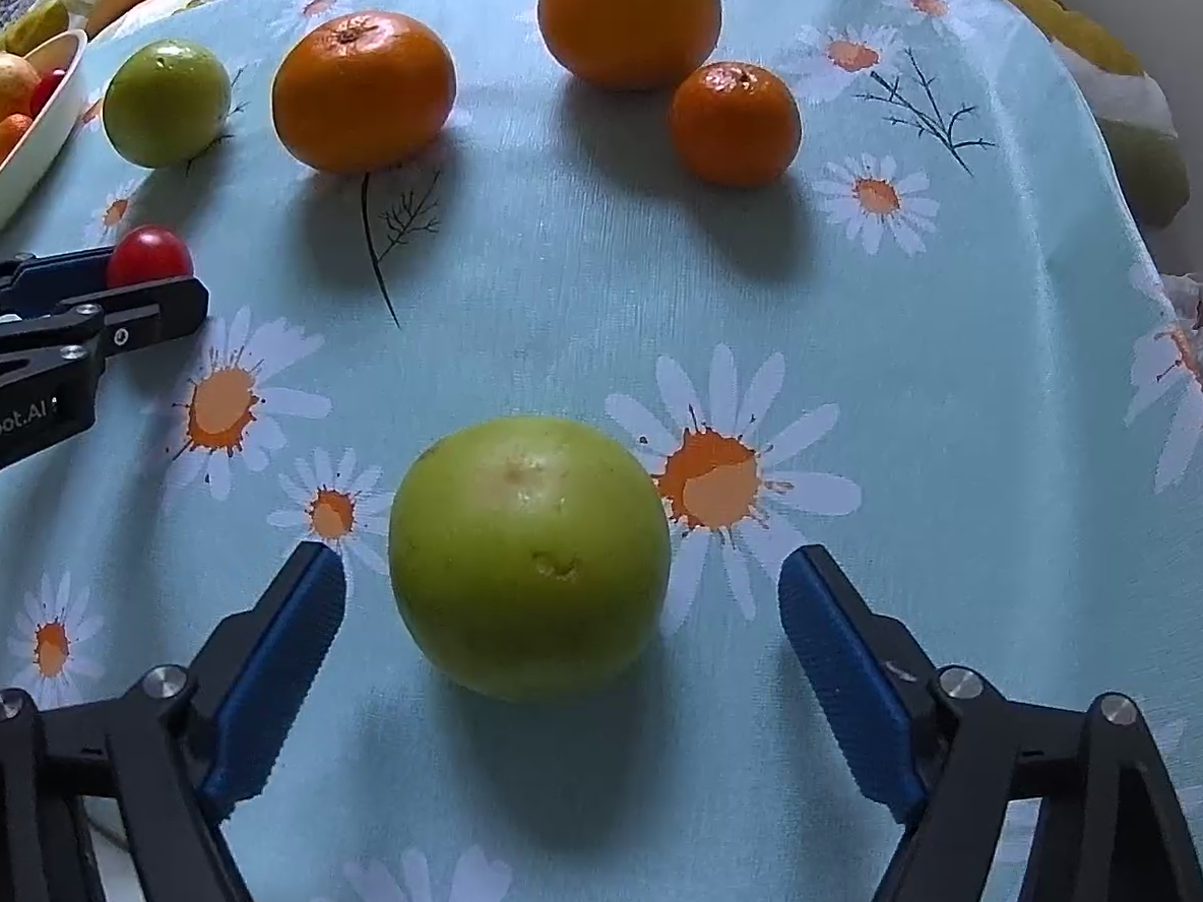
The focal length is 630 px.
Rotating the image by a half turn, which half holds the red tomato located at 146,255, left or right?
Right.
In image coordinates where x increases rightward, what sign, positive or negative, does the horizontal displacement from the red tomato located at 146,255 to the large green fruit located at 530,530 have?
Positive.
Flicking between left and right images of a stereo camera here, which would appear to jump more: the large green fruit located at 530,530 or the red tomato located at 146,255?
The large green fruit.
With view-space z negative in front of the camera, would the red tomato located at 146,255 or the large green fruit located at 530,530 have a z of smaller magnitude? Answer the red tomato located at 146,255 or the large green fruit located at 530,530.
The large green fruit.
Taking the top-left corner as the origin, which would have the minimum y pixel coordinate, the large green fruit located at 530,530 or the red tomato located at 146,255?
The red tomato.
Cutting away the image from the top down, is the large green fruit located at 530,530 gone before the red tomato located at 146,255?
No.
